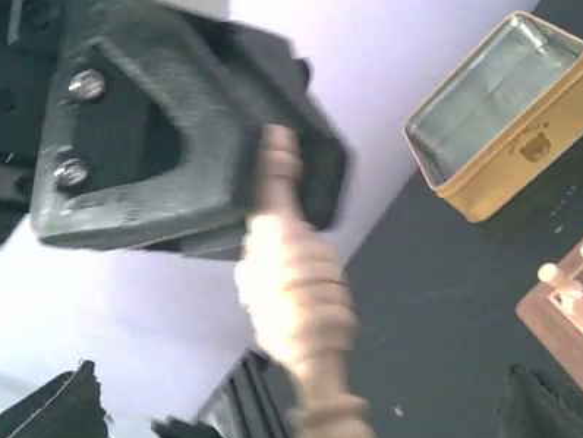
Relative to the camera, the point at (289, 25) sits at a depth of 0.716 m.
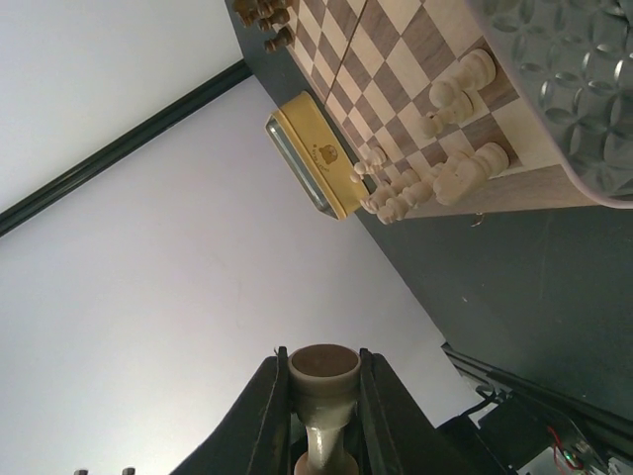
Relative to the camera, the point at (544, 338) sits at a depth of 0.337 m.
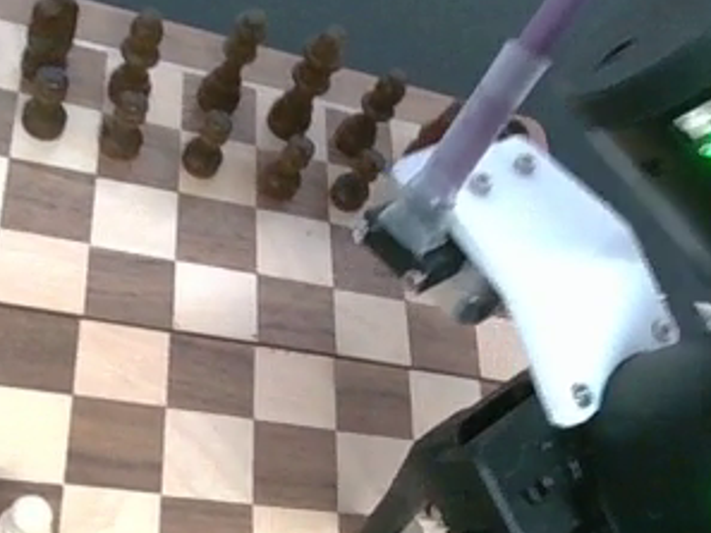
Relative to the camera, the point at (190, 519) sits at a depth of 0.290 m.
